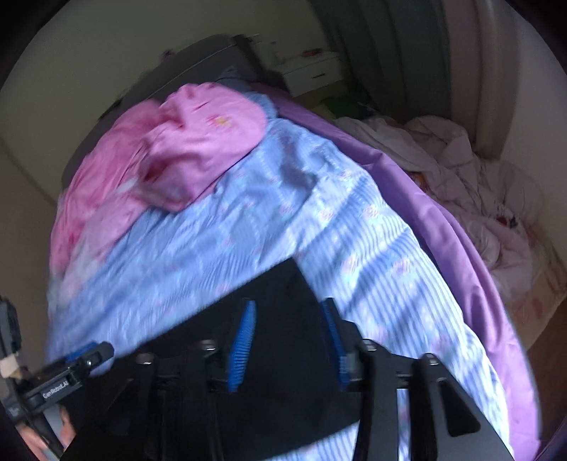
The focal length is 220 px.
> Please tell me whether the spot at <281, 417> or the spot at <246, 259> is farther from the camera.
The spot at <246, 259>.
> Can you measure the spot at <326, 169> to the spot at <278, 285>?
17.9 cm.
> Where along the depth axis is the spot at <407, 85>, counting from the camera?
80.4 cm.
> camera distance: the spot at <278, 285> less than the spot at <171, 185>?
Yes.
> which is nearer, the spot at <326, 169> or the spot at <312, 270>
The spot at <312, 270>.
